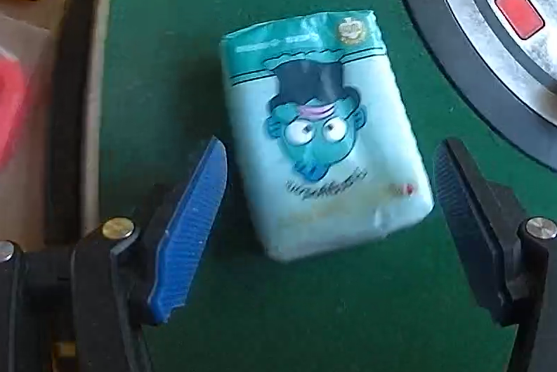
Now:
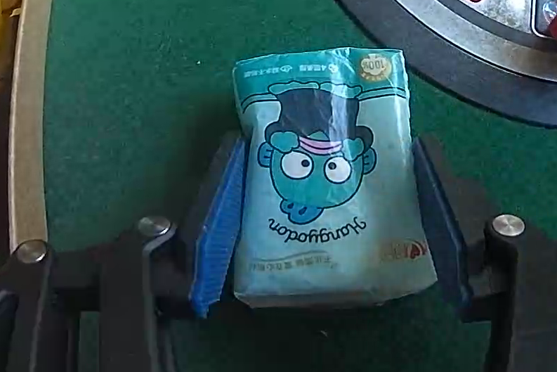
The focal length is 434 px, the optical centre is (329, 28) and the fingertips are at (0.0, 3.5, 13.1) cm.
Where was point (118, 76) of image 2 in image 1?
[189, 34]
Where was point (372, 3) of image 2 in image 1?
[435, 16]
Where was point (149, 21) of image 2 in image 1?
out of view
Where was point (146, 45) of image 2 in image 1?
[218, 5]
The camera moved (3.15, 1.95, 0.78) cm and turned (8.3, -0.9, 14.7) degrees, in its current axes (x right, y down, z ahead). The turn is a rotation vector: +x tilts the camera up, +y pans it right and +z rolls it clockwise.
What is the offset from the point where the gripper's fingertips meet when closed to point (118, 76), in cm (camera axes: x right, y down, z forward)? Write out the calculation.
Match in image 1: (189, 34)
Lens distortion: too large to triangulate
Depth ~ 14.5 cm
Right of the camera ~ -7.7 cm
Down from the camera ~ 1.7 cm
Offset = (right, down, depth) - fingertips = (-7.7, 1.7, 14.5) - (0.0, 3.5, 13.1) = (-7.7, -1.8, 1.4) cm
If I closed now, would that point be between the fingertips? no
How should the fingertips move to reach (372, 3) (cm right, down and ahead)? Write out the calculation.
Match in image 1: (435, 16)
Lens distortion: small
Corrected for the turn = (435, 16) rotated by (-8.3, 0.9, -14.7) degrees = (444, 51)
Disparity in x = 444 - 372 = 72 px
Pixels from centre = 444 - 329 = 115 px
Depth = (focal length * move right - pixels from centre * move ahead) / disparity = (434 * 3.15 - 115 * 0.78) / 72 = (1367.1 - 89.7) / 72 = 1277.4 / 72 = 17.7 cm
Right of the camera = (x - centre x) * depth / focal length = (372 - 329) * 17.7 / 434 = 1.8 cm
Down from the camera = (y - centre y) * depth / focal length = (3 - 28) * 17.7 / 434 = -1.0 cm
Offset = (right, down, depth) - fingertips = (1.8, -1.0, 17.7) - (0.0, 3.5, 13.1) = (1.8, -4.5, 4.6) cm
If I closed now, would that point be between the fingertips? no
